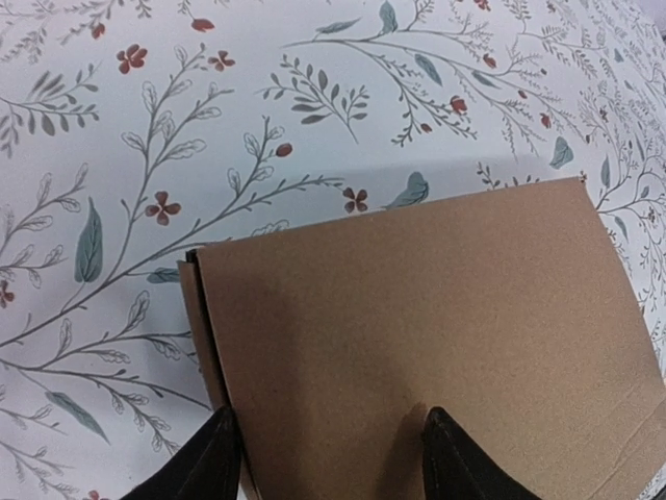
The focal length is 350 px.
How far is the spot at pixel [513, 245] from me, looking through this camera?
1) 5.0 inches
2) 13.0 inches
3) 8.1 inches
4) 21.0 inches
1
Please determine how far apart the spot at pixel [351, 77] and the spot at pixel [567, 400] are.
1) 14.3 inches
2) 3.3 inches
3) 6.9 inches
3
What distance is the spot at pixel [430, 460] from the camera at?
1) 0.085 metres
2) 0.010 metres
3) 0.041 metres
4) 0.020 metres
1
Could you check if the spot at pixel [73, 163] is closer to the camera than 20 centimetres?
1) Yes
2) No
1
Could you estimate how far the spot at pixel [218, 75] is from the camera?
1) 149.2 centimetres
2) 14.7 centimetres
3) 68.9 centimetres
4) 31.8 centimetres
2
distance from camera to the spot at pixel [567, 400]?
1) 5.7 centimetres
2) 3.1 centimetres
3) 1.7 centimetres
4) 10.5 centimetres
4
